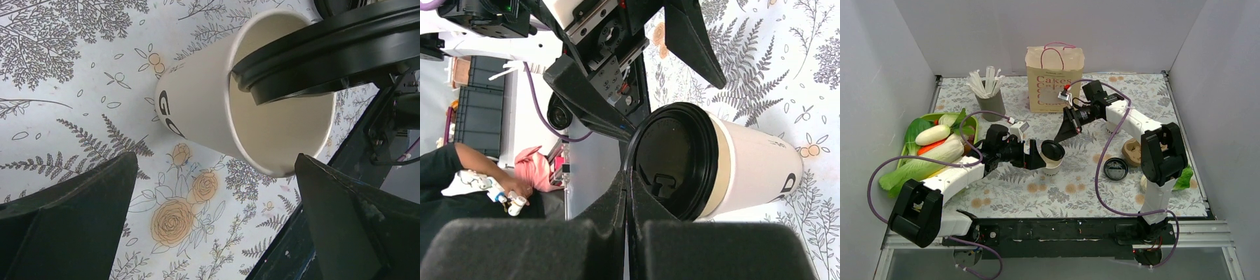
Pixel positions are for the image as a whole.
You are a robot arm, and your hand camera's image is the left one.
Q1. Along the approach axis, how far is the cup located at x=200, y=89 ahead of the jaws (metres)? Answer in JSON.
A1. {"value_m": 0.022}

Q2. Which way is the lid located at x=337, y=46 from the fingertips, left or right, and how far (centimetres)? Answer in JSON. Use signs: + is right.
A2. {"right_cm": 3.9}

